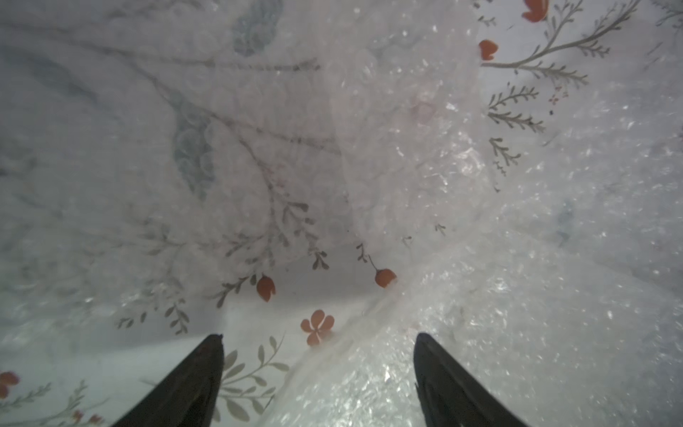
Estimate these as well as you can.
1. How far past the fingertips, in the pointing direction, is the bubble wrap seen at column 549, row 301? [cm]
2.9 centimeters
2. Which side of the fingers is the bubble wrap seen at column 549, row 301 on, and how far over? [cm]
right by 11.7 centimeters
